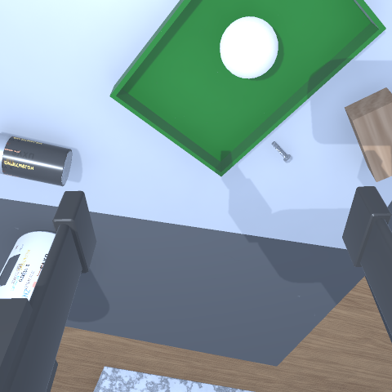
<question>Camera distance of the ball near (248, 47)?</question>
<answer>0.250 m.</answer>
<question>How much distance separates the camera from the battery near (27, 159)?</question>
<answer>0.322 m.</answer>
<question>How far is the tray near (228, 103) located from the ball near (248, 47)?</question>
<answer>0.070 m.</answer>
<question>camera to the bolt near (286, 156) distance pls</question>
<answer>0.344 m.</answer>
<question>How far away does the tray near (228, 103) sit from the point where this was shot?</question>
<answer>0.316 m.</answer>
